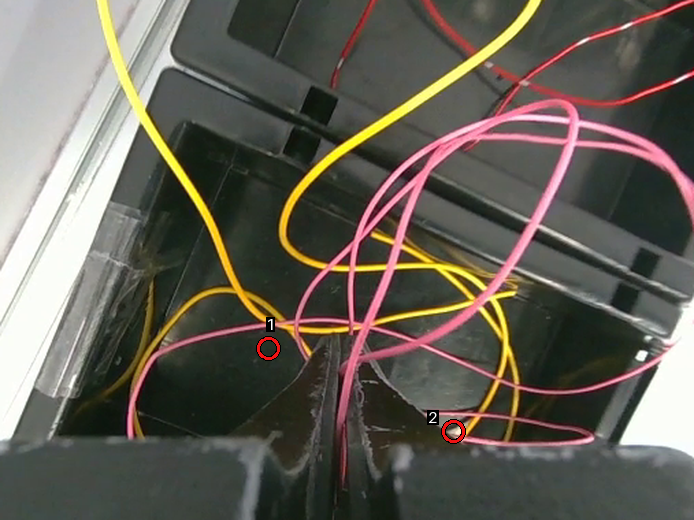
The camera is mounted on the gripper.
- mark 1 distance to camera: 20 cm.
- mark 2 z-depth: 21 cm.
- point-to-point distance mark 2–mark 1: 8 cm.
